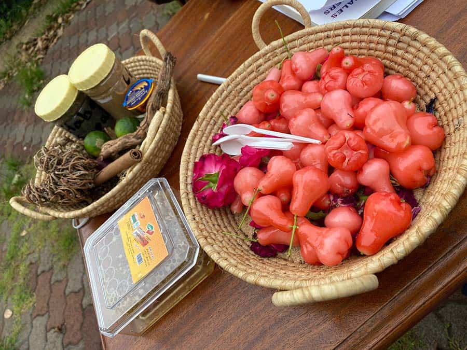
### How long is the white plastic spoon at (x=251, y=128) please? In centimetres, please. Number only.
13.5

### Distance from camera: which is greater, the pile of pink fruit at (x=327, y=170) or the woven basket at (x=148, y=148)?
woven basket

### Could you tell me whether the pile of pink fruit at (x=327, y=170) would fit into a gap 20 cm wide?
no

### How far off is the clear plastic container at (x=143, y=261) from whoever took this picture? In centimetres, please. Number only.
77.1

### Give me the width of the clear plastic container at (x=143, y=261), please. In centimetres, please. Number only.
16.8

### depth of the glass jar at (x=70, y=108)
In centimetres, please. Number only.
87.5

